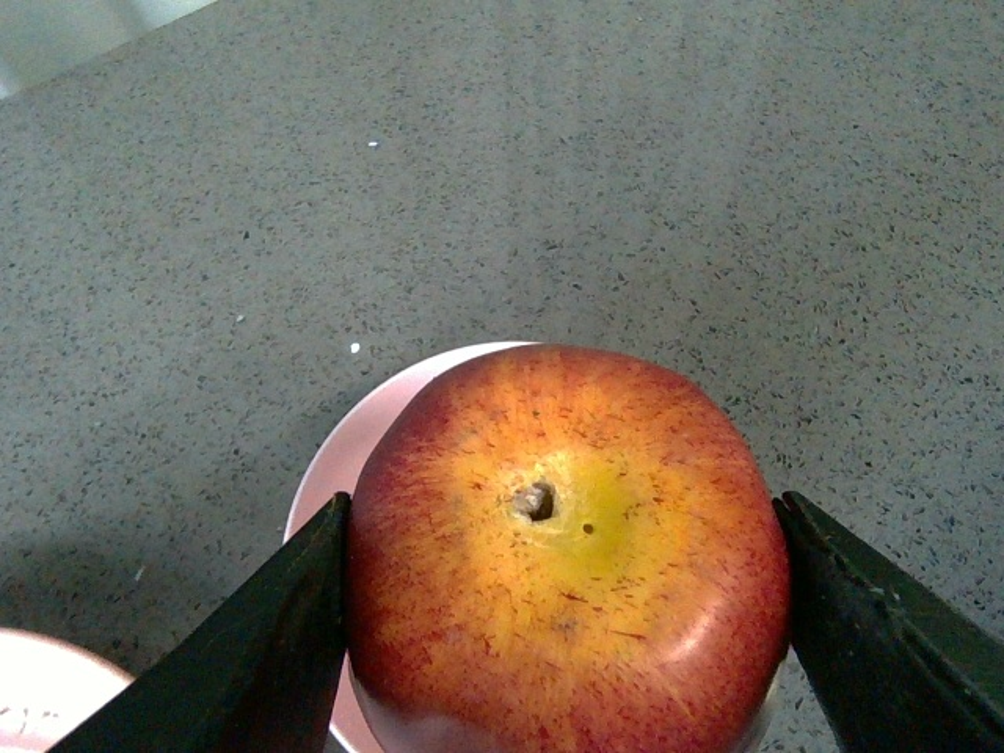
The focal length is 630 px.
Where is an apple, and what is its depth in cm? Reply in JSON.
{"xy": [570, 556], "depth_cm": 8.0}
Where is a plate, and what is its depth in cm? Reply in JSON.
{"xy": [54, 683], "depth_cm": 17.0}
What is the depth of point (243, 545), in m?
0.20
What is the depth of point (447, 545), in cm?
8.1
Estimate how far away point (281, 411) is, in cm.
23.1
